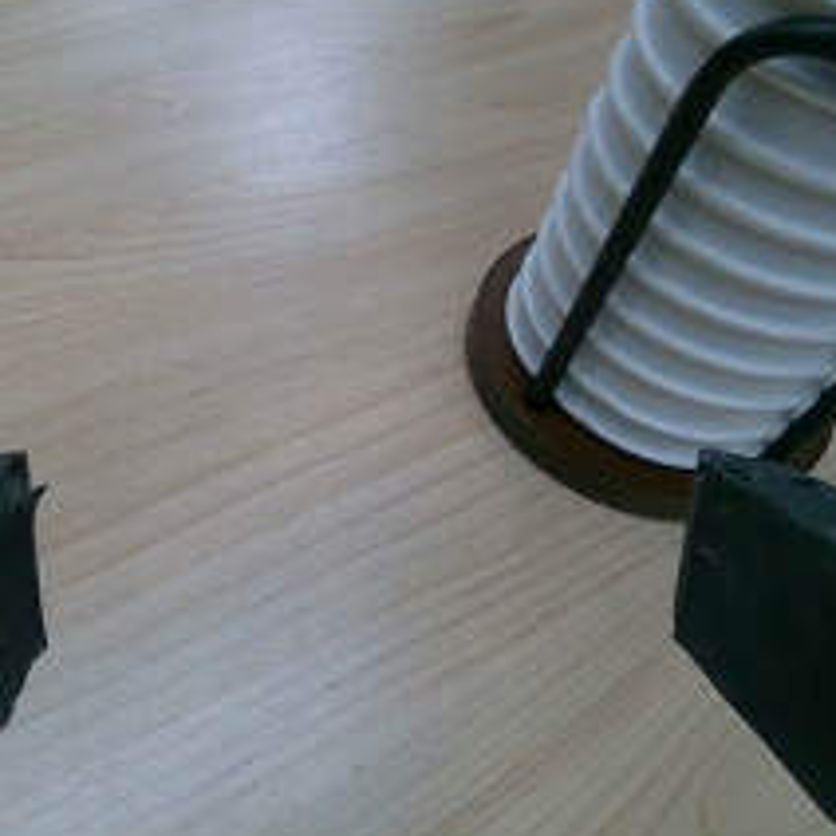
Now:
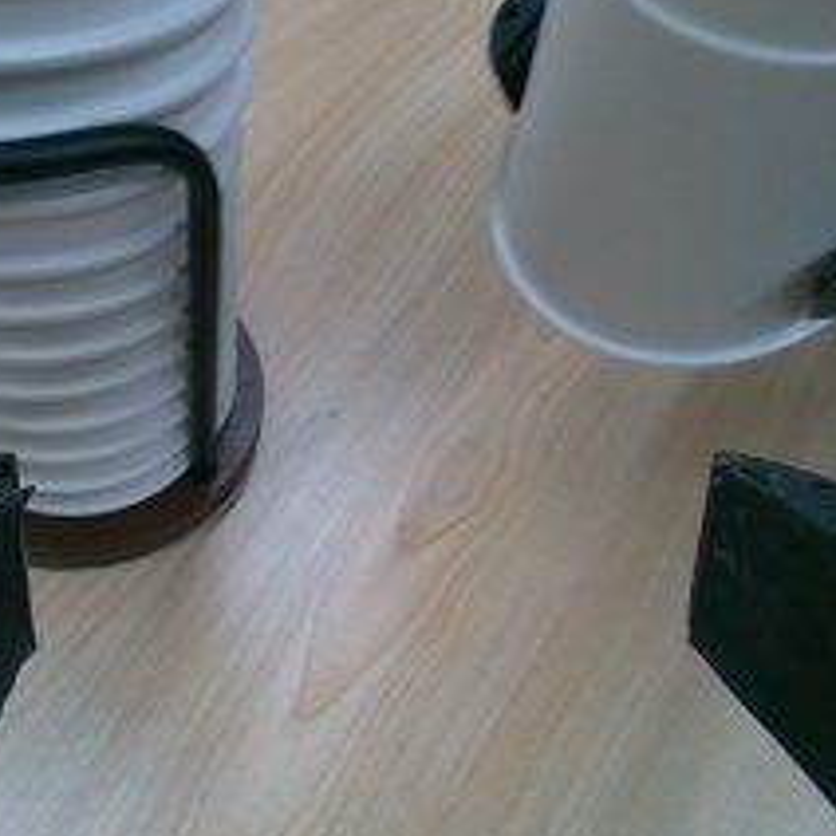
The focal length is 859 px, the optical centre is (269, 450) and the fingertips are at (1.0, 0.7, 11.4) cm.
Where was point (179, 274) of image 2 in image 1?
out of view
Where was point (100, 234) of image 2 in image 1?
out of view
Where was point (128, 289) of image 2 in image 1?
out of view
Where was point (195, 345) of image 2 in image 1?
out of view
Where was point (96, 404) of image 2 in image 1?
[766, 352]
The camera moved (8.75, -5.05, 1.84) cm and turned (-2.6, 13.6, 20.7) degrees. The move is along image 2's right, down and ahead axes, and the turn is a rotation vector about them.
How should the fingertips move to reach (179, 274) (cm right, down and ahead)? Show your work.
In image 1: out of view, so can't triangulate
Depth ≈ 17.2 cm
Right of the camera = (x − centre x) × depth ÷ focal length = (179 − 269) × 17.2 ÷ 859 = -1.8 cm
Down from the camera = (y − centre y) × depth ÷ focal length = (274 − 450) × 17.2 ÷ 859 = -3.5 cm
From the fingertips = (right, down, depth) − fingertips = (-1.8, -3.5, 17.2) − (1.0, 0.7, 11.4) = (-2.8, -4.2, 5.8) cm
Between the fingers? no
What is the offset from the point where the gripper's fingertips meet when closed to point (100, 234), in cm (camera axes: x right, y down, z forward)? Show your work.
In image 1: out of view, so can't triangulate
Depth ≈ 15.4 cm
Right of the camera = (x − centre x) × depth ÷ focal length = (100 − 269) × 15.4 ÷ 859 = -3.0 cm
Down from the camera = (y − centre y) × depth ÷ focal length = (234 − 450) × 15.4 ÷ 859 = -3.9 cm
From the fingertips = (right, down, depth) − fingertips = (-3.0, -3.9, 15.4) − (1.0, 0.7, 11.4) = (-4.0, -4.6, 4.0) cm
Between the fingers? no
